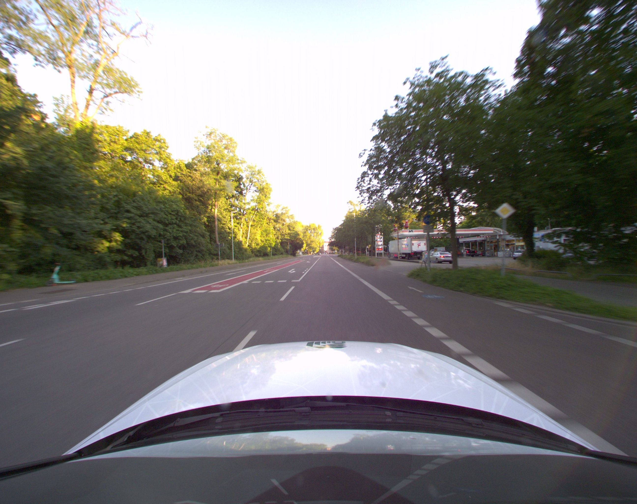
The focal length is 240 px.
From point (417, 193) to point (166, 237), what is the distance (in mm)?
22763

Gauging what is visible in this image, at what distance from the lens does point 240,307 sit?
6.88 metres

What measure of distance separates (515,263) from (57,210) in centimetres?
2712

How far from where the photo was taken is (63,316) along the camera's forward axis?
648 centimetres

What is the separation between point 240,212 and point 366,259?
28.2 m

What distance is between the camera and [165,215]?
76.4 feet

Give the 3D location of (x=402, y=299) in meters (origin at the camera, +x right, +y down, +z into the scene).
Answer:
(2.56, 1.55, 7.66)

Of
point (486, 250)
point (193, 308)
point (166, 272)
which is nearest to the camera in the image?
point (193, 308)

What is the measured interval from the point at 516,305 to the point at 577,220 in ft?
46.7

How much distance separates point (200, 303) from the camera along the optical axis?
761 cm

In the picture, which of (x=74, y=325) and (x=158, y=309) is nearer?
(x=74, y=325)

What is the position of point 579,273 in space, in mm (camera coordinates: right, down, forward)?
(12374, 1099, 11519)

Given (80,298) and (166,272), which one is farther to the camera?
(166,272)

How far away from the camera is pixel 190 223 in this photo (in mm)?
25511

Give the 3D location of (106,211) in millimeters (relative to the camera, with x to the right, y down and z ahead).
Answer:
(-17130, -3076, 18842)

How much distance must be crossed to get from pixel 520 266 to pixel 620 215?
5056mm

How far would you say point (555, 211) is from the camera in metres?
14.5

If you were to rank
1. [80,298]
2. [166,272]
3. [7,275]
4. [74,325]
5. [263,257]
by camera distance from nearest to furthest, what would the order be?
[74,325], [80,298], [7,275], [166,272], [263,257]

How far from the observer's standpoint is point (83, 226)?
14.1 m

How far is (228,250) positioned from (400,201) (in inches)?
1261

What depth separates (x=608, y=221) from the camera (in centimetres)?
1426

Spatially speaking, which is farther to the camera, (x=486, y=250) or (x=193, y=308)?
(x=486, y=250)

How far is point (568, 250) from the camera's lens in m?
15.7
